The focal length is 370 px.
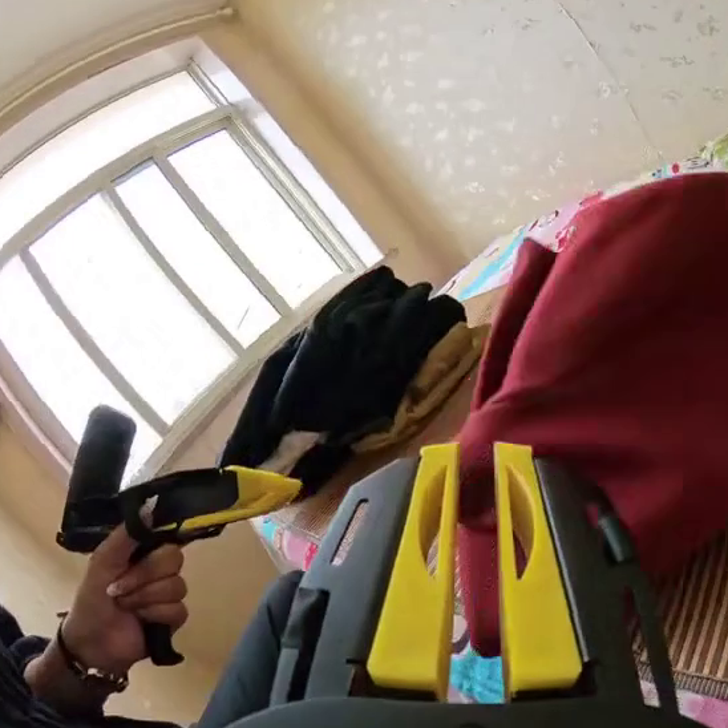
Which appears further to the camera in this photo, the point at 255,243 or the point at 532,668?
the point at 255,243

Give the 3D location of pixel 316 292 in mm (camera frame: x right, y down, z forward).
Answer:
(-254, -373, 2029)

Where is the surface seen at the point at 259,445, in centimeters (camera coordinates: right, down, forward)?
(-20.8, 15.0, 73.0)

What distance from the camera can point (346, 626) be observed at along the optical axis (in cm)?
6.0

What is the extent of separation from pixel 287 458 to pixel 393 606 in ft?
2.338

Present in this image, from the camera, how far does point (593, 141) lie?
1189 mm

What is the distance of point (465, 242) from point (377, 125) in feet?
2.586

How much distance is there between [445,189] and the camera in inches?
71.45

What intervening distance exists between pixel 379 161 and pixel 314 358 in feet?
5.768

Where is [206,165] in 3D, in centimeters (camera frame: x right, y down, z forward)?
(-88.5, -107.7, 189.8)

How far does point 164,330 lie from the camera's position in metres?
1.675

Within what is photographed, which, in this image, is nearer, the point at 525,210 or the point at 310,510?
the point at 310,510

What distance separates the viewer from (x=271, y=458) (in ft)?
2.476

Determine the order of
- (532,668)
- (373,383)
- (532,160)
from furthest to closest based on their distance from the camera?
(532,160)
(373,383)
(532,668)

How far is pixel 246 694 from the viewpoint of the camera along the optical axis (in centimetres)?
35.9

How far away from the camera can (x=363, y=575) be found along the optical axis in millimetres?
70

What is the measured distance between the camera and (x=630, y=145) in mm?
1089

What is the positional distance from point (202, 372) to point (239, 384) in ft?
0.621

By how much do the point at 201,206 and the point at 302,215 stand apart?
53.2cm

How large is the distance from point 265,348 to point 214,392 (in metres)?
0.303

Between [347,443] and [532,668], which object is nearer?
[532,668]

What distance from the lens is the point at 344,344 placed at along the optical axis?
631mm

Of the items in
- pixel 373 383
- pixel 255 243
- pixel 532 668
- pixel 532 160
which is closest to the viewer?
pixel 532 668
